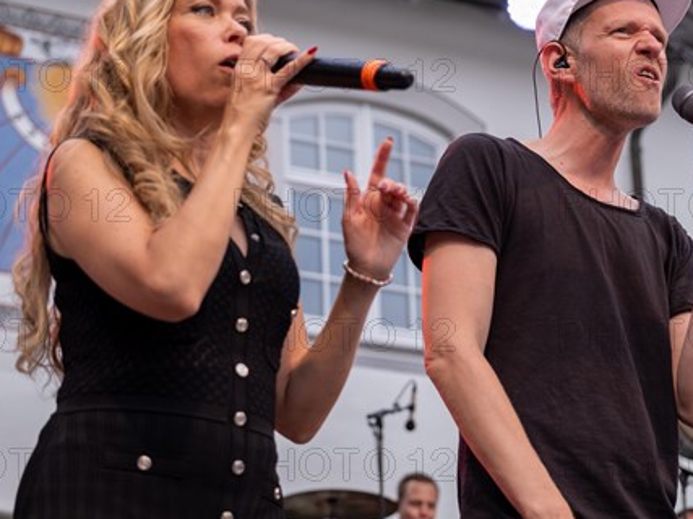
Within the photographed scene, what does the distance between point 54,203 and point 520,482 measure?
923mm

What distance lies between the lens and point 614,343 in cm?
297

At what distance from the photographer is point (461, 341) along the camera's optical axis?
9.43 feet

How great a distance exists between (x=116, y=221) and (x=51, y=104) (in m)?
8.34

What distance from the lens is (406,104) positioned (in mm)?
12429

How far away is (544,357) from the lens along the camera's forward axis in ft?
9.61

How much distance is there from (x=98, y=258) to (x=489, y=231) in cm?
87

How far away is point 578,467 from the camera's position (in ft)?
9.29

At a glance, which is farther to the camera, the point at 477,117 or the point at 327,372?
the point at 477,117

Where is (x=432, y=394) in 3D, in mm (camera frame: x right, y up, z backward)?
(639, -1007, -11704)

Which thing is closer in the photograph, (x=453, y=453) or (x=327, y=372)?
(x=327, y=372)

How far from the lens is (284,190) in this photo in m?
11.6

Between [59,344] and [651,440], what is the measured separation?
1.10 metres

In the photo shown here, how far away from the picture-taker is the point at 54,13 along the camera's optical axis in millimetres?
10960

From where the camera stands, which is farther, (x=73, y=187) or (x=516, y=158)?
(x=516, y=158)

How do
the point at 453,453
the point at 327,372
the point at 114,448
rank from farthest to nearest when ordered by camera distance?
the point at 453,453
the point at 327,372
the point at 114,448

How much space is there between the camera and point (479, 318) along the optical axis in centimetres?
294

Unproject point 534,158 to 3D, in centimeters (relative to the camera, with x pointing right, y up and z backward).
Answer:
(38, 21, -318)

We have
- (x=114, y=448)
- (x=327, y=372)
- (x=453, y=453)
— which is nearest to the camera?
(x=114, y=448)

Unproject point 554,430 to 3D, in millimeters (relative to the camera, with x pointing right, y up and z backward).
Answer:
(378, -312, -2861)

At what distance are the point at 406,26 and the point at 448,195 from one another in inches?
378

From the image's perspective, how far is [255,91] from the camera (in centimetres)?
261

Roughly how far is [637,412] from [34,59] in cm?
837
